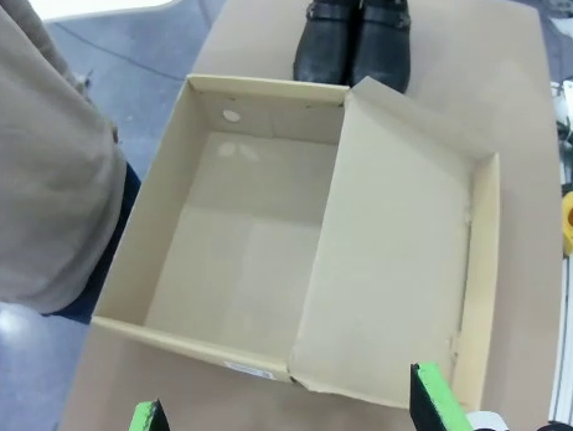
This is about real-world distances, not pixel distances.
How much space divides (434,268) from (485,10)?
1.772ft

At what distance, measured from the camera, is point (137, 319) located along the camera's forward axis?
511 millimetres

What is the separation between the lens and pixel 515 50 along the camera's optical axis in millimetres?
676

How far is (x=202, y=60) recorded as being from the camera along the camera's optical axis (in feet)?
2.379

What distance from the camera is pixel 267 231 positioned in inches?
22.51

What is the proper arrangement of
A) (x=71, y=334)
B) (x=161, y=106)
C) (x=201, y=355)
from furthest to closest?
(x=161, y=106) → (x=71, y=334) → (x=201, y=355)

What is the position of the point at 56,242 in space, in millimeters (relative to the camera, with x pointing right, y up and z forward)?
(-302, -31, 536)

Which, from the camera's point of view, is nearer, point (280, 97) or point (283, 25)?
point (280, 97)

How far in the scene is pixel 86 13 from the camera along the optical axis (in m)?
0.751

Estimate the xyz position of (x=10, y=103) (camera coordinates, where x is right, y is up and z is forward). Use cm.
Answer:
(-29.5, 12.9, 41.4)

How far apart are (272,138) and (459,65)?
1.086 feet

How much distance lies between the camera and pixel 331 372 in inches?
15.23

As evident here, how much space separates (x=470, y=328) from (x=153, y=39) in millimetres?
2045

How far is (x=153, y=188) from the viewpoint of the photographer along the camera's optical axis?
1.693ft

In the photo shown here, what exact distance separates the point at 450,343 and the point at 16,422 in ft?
5.130

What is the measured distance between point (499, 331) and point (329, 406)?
0.730 ft

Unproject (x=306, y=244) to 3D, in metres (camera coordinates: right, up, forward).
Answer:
(0.026, -0.035, 0.558)

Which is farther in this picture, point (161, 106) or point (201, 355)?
point (161, 106)

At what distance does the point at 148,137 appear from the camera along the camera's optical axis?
177.2cm

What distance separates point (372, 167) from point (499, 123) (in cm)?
27.5

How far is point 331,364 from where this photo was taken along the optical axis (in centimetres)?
38.9

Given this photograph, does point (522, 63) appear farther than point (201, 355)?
Yes

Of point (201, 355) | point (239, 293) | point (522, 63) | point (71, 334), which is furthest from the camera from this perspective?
point (71, 334)
